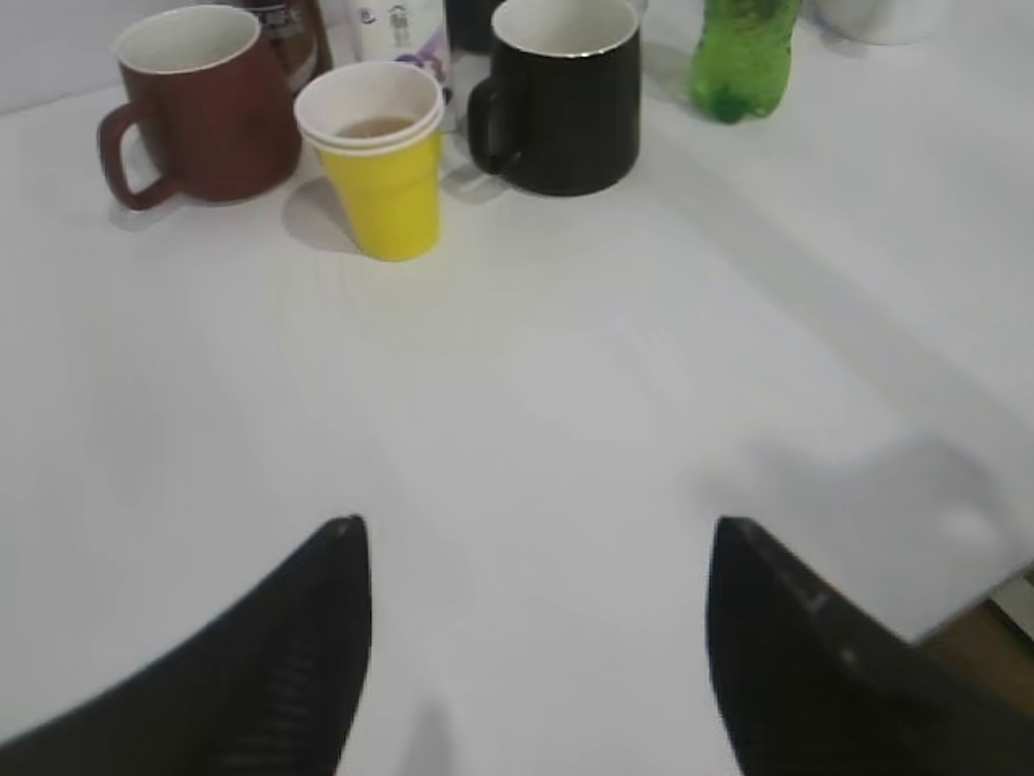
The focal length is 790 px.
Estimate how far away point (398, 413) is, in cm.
36.0
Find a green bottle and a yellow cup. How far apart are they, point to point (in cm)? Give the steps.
Green bottle: at (740, 63), depth ≈ 47.8 cm
Yellow cup: at (385, 181), depth ≈ 38.5 cm
Offset across the image ≈ 21.7 cm
Depth offset = 47.8 − 38.5 = 9.3 cm
Straight-line distance = √(offset across the image² + depth offset²) = √(21.7² + 9.3²) = 23.6 cm
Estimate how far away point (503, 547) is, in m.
0.313
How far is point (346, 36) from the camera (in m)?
0.594
